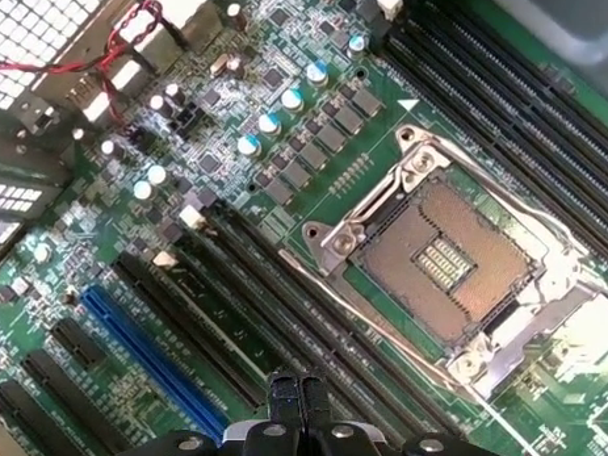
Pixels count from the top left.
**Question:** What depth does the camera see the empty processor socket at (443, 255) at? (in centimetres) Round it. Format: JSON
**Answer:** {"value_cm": 21}

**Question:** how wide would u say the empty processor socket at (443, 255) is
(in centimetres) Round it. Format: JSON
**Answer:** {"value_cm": 6}

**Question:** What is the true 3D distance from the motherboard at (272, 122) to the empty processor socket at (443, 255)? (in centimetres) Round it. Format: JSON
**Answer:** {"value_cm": 9}

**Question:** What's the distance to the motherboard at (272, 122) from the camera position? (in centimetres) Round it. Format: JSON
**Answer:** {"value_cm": 21}

